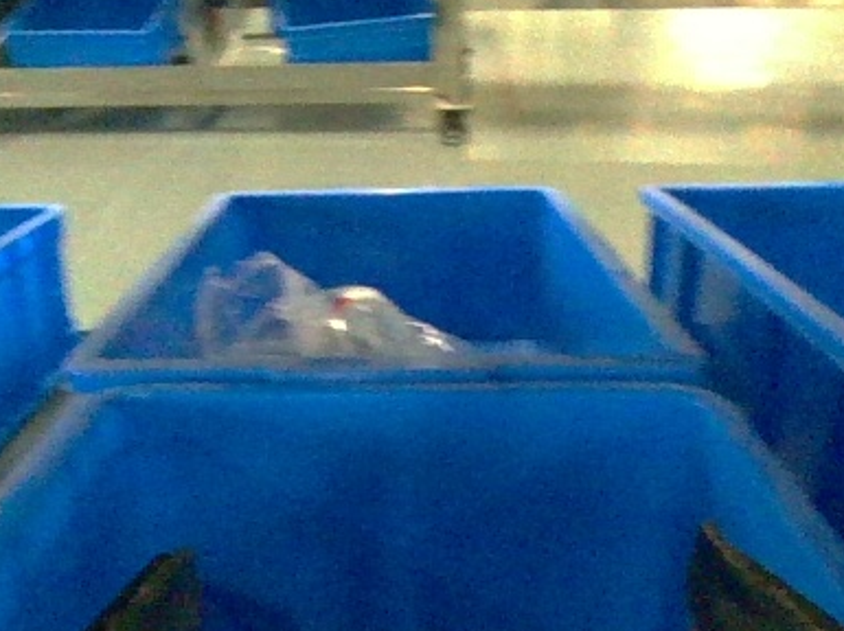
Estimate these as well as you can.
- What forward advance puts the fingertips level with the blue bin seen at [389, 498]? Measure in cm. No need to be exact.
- Estimated 30 cm.
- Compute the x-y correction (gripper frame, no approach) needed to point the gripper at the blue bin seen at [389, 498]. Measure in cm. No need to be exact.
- It's 1 cm right and 22 cm down.
